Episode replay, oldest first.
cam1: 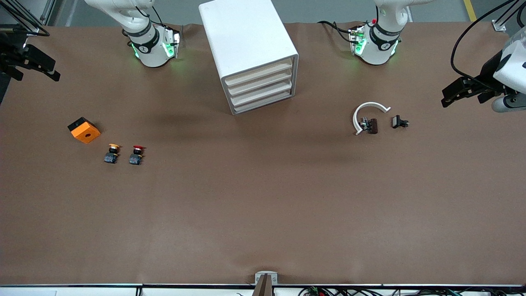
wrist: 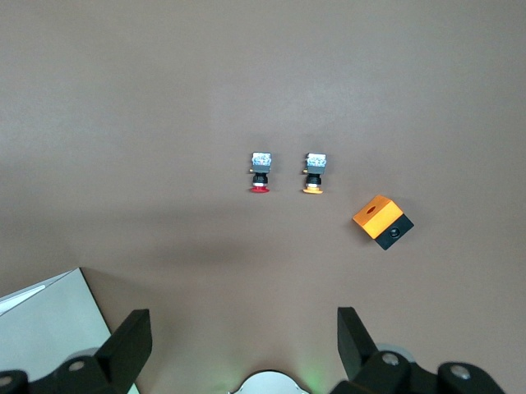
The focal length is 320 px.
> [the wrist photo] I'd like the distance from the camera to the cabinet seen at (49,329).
537 mm
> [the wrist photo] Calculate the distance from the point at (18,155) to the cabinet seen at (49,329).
352 mm
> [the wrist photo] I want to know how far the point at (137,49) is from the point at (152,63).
37 mm
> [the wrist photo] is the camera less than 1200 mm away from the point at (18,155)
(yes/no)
yes
